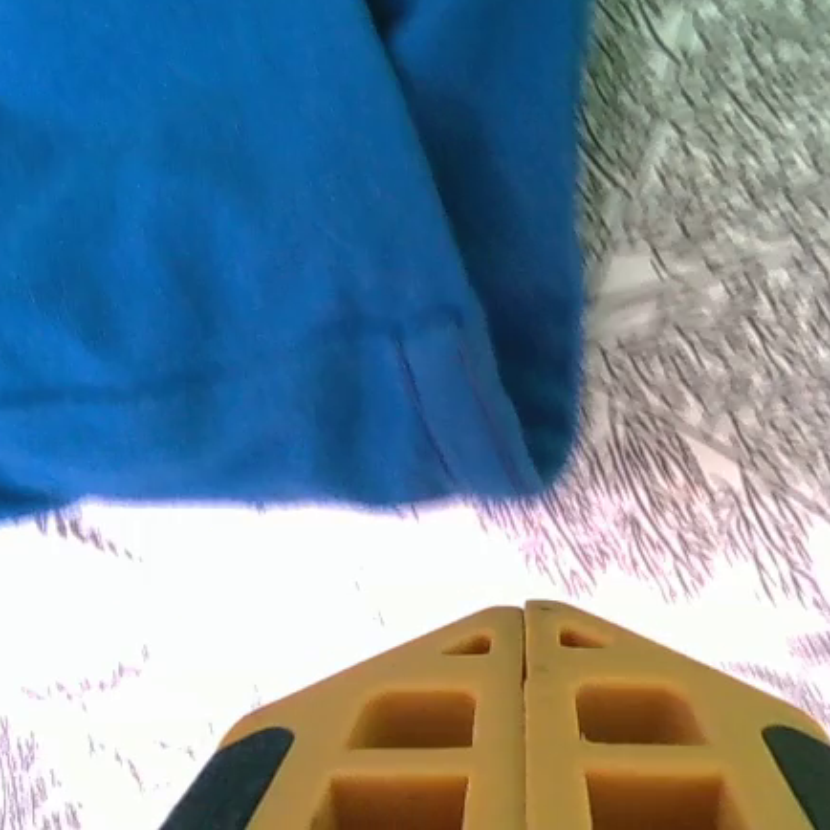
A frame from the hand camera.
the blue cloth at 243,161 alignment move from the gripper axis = left 4.2 cm, up 5.0 cm
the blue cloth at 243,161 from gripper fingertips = 7.9 cm
